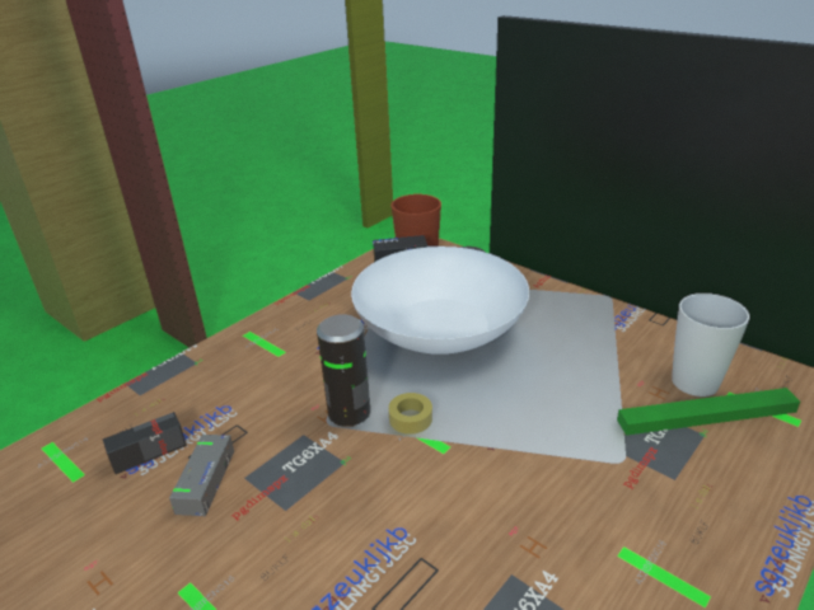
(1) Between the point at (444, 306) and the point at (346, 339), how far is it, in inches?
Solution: 12
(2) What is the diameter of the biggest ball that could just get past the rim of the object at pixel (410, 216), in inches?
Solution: 3
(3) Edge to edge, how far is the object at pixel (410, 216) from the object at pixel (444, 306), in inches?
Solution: 3
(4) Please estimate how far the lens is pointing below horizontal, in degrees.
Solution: 33
